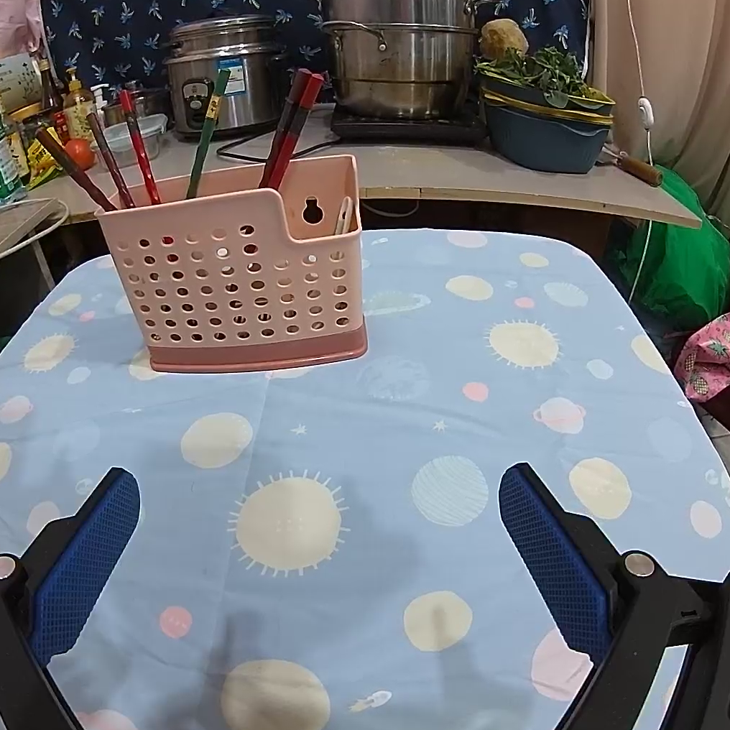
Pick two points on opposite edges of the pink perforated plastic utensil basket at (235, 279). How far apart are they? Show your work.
Physical size ~ 16.1 cm
Opposite edges: (224, 168), (249, 370)
Size in pixels = sqrt((249 - 224)**2 + (370 - 168)**2) = 204 px
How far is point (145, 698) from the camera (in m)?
0.166
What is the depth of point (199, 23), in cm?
66.8
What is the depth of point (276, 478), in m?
0.274
